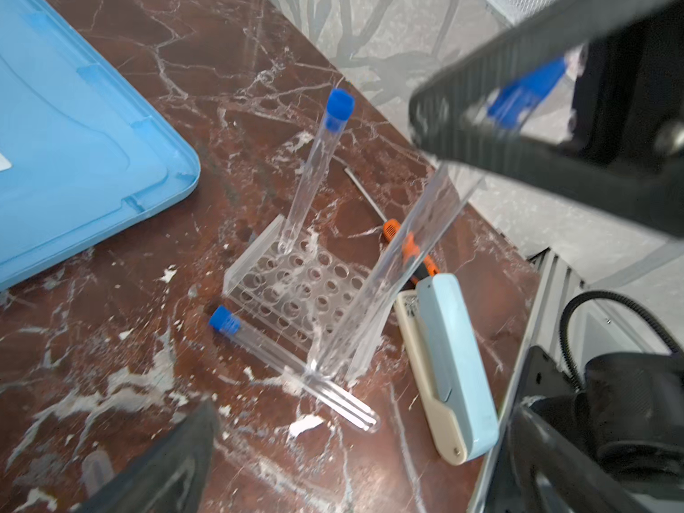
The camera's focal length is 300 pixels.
**Question:** Of the two, point x=60, y=469 and point x=480, y=255, which is closest to the camera? Answer in a sentence.
**Answer:** Of point x=60, y=469 and point x=480, y=255, the one in front from the camera's view is point x=60, y=469.

**Question:** What is the depth value of point x=243, y=438 (inches)? A rough figure will do. Answer in a sentence.
**Answer:** Point x=243, y=438 sits 9 inches from the camera.

**Question:** Tell me the distance from the viewpoint to point x=537, y=63. Use inches. A rough figure will do. Answer in a sentence.
**Answer:** From where the picture was taken, point x=537, y=63 is about 3 inches away.

**Question:** From point x=480, y=255, how far is point x=537, y=63 (inches)? A rough figure will do. Answer in a sentence.
**Answer:** In the real scene, point x=480, y=255 and point x=537, y=63 are separated by 16 inches, point to point.

